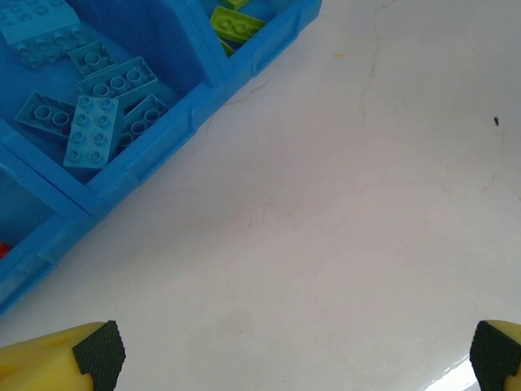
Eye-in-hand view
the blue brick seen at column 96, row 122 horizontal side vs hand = left
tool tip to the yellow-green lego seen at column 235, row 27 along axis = 344 mm
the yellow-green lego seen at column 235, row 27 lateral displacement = left by 60 mm
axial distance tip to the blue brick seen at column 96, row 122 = 208 mm
